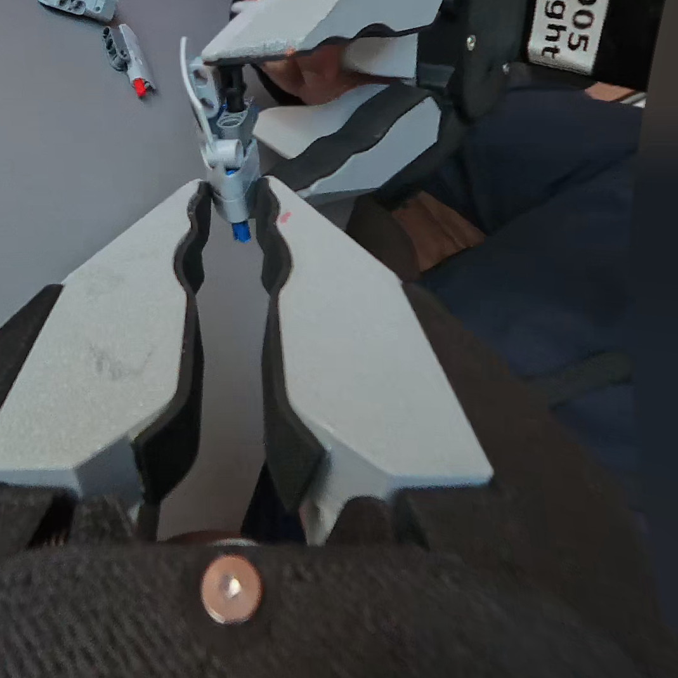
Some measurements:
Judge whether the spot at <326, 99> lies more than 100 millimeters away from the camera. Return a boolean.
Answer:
true
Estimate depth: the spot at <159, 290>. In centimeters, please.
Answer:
8.9 centimeters
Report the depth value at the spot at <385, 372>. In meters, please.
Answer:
0.083 meters
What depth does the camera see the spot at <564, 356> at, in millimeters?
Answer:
312 millimeters
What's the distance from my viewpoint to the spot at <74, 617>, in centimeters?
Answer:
5.0 centimeters
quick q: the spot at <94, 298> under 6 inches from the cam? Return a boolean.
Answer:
true
